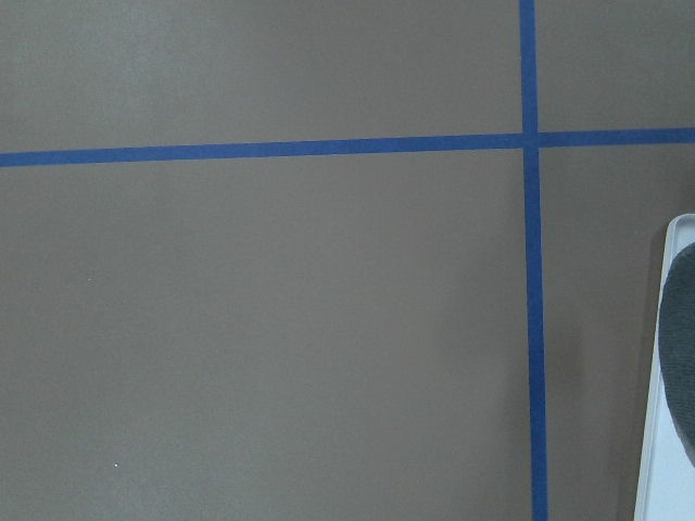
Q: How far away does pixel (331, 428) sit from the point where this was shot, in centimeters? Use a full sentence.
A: From the viewpoint of this photo, pixel (331, 428) is 34.3 cm away.
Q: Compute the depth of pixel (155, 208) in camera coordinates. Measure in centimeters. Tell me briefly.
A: The distance from the camera to pixel (155, 208) is 35.7 cm.
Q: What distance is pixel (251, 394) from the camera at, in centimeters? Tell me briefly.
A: The camera is separated from pixel (251, 394) by 34.8 cm.
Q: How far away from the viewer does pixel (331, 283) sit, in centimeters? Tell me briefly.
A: The scene depth at pixel (331, 283) is 34.4 cm.
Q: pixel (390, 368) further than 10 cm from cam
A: Yes.
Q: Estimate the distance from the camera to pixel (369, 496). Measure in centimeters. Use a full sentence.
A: Seen from the camera, pixel (369, 496) lies at a depth of 33.9 cm.
